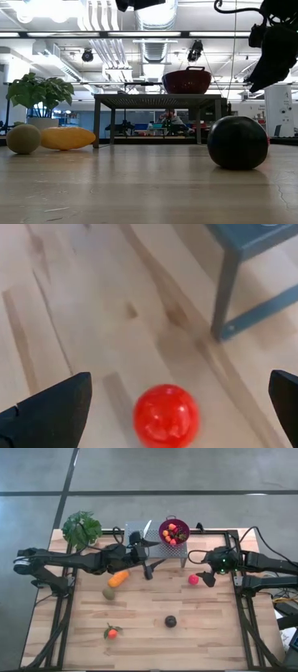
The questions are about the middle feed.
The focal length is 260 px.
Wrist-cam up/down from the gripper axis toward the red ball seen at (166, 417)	Down.
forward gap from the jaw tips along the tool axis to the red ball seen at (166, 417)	6.9 cm.
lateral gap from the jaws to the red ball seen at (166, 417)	Left 0.8 cm.
